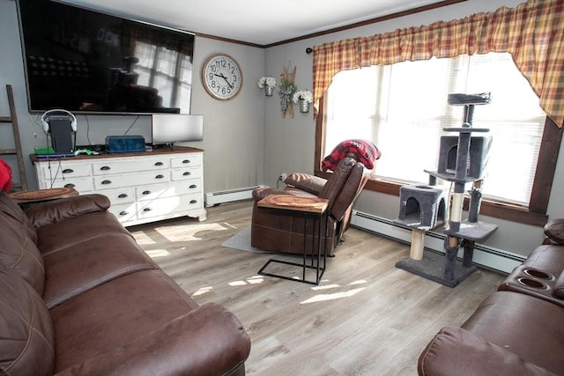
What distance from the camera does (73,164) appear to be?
3033mm

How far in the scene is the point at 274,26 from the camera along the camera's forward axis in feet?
12.5

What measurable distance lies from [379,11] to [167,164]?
266 centimetres

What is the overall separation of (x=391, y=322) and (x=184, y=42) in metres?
3.56

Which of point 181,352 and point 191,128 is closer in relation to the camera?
point 181,352

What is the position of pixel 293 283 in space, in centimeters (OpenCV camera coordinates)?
(9, 74, 255)

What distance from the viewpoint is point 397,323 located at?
2062mm

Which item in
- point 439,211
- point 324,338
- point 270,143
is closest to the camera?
point 324,338

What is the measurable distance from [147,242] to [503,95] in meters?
3.42

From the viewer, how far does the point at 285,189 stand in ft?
10.6

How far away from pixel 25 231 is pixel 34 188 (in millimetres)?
1955

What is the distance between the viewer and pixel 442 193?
2.69m

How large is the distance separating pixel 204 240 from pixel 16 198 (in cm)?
156

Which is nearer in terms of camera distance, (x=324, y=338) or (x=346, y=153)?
(x=324, y=338)

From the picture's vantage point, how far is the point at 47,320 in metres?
1.06

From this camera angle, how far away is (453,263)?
2.53 m

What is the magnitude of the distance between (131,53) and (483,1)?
3.27 m

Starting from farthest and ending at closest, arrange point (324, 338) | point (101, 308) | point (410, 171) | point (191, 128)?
point (191, 128), point (410, 171), point (324, 338), point (101, 308)

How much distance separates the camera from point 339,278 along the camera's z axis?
8.62ft

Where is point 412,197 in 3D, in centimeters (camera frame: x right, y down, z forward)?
(109, 8, 274)

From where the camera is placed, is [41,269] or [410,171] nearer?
[41,269]

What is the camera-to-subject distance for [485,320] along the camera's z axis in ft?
4.18

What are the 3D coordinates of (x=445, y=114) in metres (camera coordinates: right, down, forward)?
(1.49, -0.67, 3.01)
